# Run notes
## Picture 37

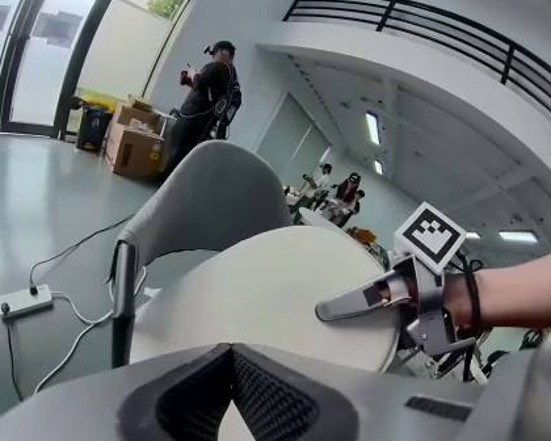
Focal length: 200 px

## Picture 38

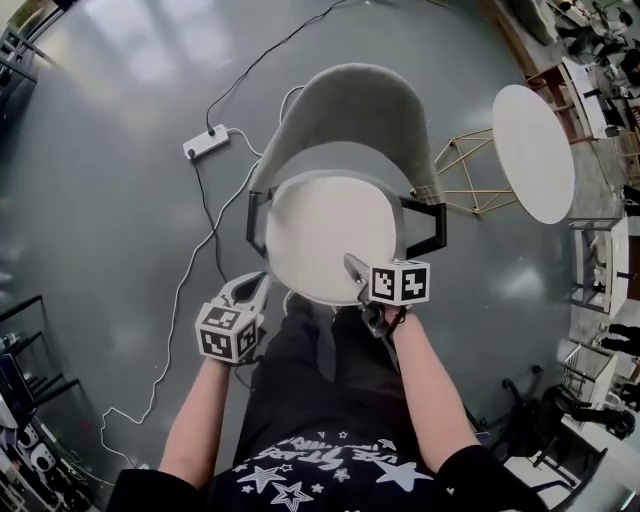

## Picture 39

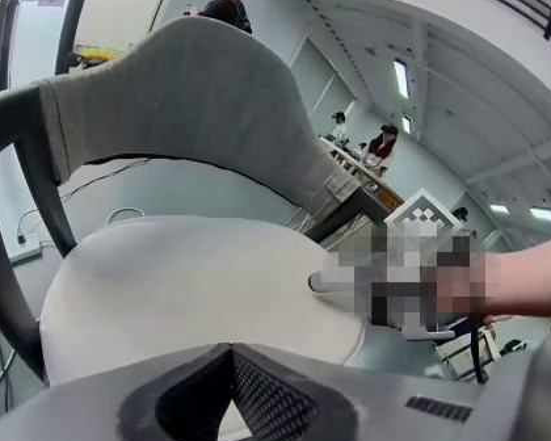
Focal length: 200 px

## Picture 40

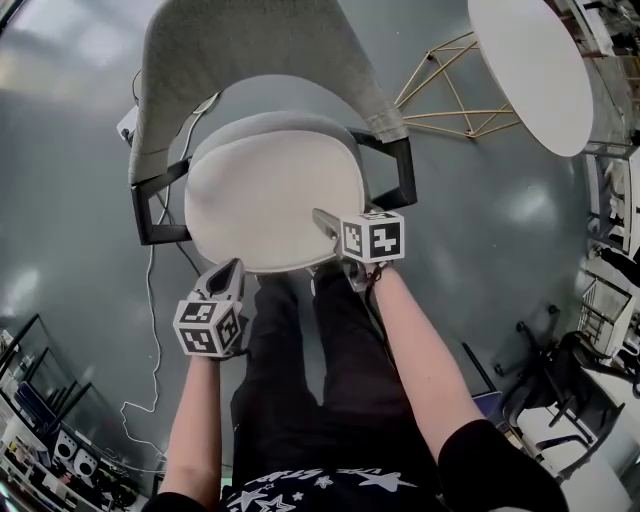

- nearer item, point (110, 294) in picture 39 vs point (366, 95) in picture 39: point (110, 294) in picture 39
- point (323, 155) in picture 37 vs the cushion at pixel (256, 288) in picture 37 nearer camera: cushion at pixel (256, 288) in picture 37
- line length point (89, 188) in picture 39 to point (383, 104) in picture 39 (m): 6.71
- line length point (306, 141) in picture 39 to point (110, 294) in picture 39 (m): 0.41
